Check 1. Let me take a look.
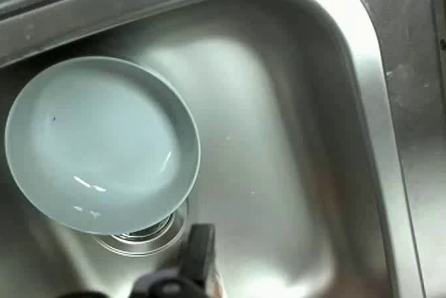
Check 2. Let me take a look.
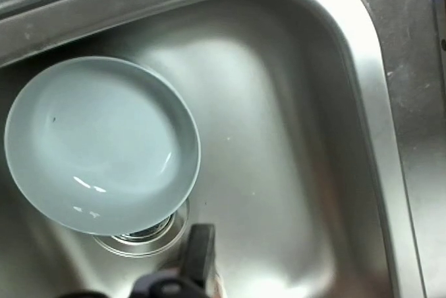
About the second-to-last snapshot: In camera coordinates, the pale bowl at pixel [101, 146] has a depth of 52.6 centimeters.
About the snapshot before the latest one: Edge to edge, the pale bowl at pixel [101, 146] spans 19.0 centimeters.
